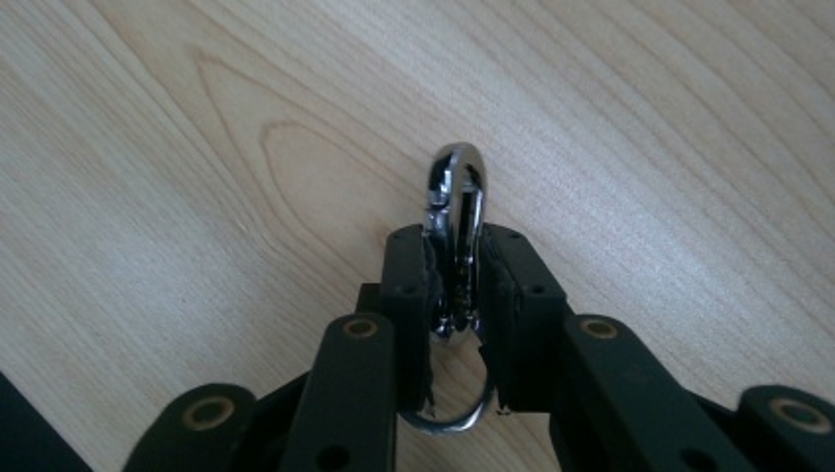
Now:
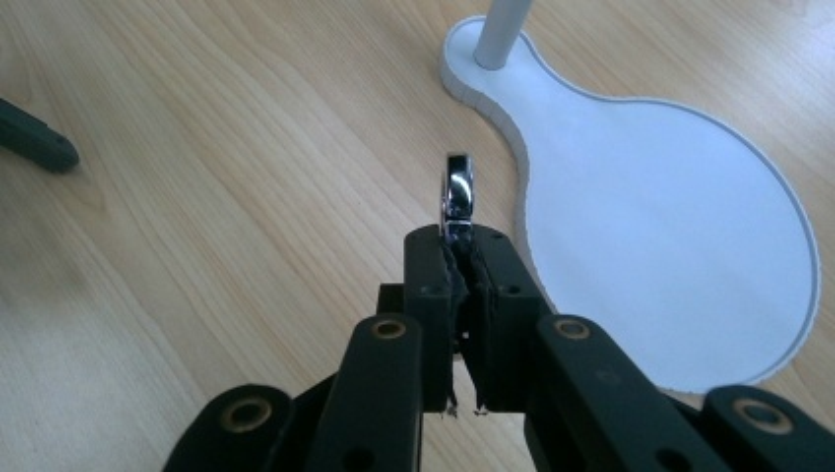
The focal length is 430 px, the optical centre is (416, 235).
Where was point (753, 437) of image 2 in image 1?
on the gripper
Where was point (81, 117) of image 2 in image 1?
out of view
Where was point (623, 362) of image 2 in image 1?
on the gripper
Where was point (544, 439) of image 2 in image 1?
on the gripper
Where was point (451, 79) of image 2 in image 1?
out of view
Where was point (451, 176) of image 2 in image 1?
moved
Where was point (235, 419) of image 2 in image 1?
on the gripper
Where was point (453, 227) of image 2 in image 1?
moved
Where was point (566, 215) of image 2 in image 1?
out of view
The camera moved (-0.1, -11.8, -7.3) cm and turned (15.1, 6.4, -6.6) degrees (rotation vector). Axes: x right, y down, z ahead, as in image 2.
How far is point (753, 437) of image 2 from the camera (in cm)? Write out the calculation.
Same point in image 1: it moves with the camera, so can't triangulate
Depth by eye ≈ 5.1 cm
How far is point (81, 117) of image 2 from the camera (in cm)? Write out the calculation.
Same point in image 1: out of view, so can't triangulate
Depth by eye ≈ 23.4 cm
